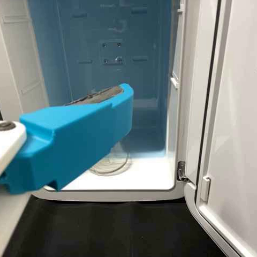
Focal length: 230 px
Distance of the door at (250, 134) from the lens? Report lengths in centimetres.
22.6 cm.
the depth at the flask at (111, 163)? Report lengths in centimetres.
43.8 cm.
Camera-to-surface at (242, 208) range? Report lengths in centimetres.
25.6 cm.
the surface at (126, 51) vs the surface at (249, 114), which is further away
The surface at (126, 51).
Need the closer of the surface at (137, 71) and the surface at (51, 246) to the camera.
The surface at (51, 246).
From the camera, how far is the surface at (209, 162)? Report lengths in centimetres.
28.8 cm.
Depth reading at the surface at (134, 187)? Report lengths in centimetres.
37.6 cm.
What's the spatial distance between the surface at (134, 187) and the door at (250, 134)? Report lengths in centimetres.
20.4 cm.
